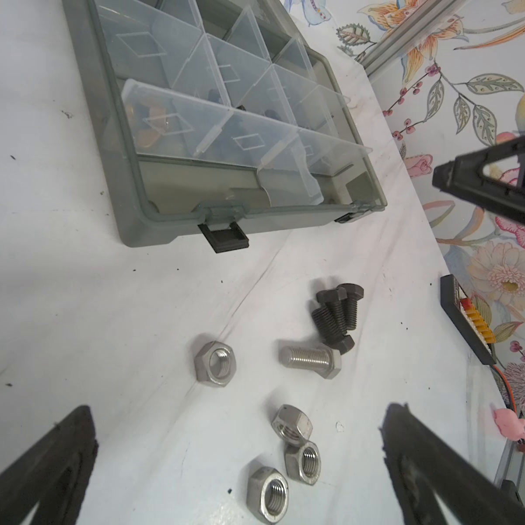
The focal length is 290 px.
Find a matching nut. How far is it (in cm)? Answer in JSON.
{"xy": [292, 423], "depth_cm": 19.5}
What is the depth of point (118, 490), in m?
0.141
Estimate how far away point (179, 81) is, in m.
0.231
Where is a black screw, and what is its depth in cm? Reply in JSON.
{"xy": [354, 290], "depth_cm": 28.6}
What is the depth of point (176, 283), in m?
0.196
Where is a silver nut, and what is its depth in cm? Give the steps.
Location: (266, 484)
Edge pixels: (246, 495), (288, 495)
Apparent span = 288 − 246 = 42 px
Actual span ≈ 2.7 cm
Distance from the camera = focal length × actual span ÷ apparent span = 290 × 2.7 ÷ 42 = 18.6 cm
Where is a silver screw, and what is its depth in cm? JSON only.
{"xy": [321, 359], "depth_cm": 23.4}
